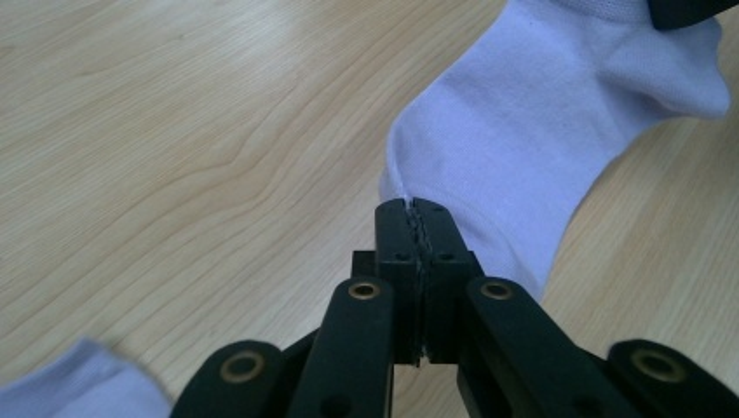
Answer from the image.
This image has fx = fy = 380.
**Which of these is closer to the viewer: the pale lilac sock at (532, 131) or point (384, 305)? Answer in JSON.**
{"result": "point (384, 305)"}

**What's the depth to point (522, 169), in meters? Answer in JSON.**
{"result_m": 0.164}

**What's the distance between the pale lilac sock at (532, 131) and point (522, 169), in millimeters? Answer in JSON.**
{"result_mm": 18}

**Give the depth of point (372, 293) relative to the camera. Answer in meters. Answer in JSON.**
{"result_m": 0.070}

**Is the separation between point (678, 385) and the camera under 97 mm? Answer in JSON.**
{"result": true}

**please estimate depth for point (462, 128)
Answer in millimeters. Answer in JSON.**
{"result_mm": 156}

